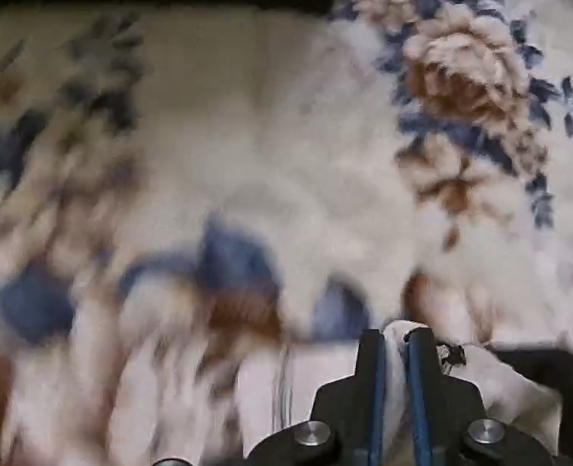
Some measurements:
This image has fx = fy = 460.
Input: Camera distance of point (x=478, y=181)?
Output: 0.280 m.
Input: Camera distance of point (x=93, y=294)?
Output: 0.229 m.
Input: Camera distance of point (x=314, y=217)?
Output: 0.263 m.
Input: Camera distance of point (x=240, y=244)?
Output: 0.252 m.
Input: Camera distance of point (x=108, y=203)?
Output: 0.243 m.
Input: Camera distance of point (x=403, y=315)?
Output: 0.249 m.
